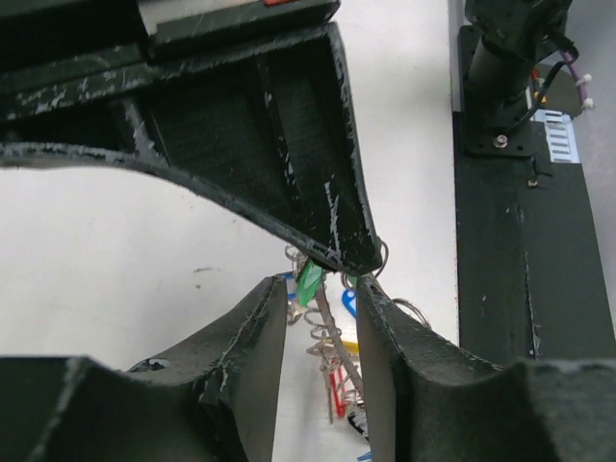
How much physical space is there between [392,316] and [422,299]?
280 millimetres

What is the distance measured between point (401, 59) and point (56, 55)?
0.46 meters

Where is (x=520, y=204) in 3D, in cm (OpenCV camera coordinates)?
(20.7, -2.6, 39.8)

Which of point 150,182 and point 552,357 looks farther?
point 150,182

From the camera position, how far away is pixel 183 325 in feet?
1.26

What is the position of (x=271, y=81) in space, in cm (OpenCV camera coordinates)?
(-1.1, -4.7, 13.2)

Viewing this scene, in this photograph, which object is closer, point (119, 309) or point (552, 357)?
point (552, 357)

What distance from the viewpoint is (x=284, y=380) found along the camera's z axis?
0.35 meters

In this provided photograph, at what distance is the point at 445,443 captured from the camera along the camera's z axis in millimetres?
45

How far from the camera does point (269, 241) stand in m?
0.41

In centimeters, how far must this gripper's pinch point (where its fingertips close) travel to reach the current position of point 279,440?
23.4

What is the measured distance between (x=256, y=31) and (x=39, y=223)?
16.86 inches

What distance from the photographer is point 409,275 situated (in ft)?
1.25

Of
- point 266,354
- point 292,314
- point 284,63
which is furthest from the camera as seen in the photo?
point 292,314

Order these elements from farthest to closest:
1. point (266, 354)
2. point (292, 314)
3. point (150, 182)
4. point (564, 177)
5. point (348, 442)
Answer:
point (150, 182) > point (564, 177) > point (292, 314) > point (348, 442) > point (266, 354)

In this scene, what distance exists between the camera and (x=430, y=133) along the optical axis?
0.45 m

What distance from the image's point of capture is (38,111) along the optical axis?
11.7 centimetres

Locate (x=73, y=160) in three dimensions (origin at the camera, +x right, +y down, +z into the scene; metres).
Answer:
(-0.070, -0.021, 0.127)

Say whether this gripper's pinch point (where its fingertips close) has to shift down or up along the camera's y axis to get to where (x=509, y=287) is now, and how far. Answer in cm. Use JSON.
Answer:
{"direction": "down", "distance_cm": 3.0}

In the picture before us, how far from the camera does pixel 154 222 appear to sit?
1.436 ft

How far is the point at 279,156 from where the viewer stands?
0.14 meters

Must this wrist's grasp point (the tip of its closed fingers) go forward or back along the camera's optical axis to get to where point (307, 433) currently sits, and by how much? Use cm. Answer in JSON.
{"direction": "forward", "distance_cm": 18.1}

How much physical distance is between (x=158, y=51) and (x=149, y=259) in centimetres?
33.3

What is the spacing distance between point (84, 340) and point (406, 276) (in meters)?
0.30

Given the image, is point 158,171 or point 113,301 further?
point 113,301

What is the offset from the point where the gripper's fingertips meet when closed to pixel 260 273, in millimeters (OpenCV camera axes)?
(-49, 21, 249)

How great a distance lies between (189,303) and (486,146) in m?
0.34
